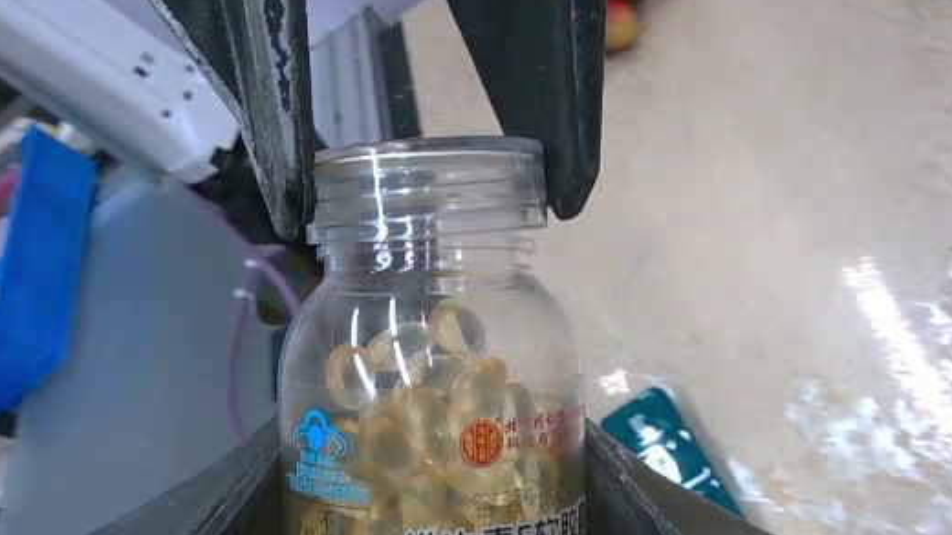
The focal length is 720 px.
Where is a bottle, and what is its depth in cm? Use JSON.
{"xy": [429, 389], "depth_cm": 9.8}
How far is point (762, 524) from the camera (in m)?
0.34
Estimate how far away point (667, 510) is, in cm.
9.2
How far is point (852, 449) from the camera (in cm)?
33.5
